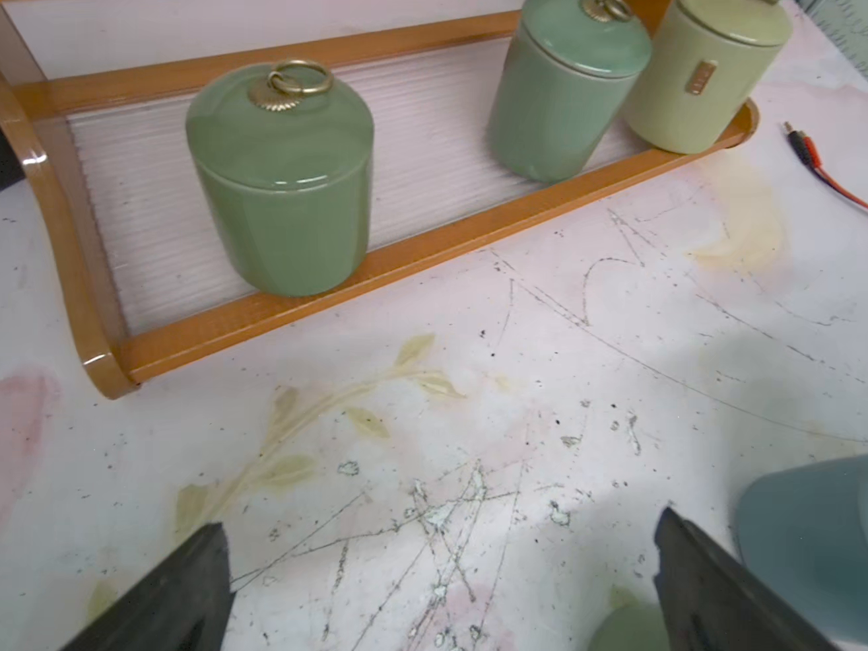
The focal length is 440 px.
The green canister near (281, 131) sits 0.15 meters from the gripper's fingertips.
The side offset from the fingertips to the green jar near (726, 26) works out to 0.18 meters to the right.
To be level with the green jar near (726, 26), the gripper must still advance 0.26 meters.
According to the wrist camera, the green jar near (726, 26) sits relative to the claw's center line at 0.10 meters up.
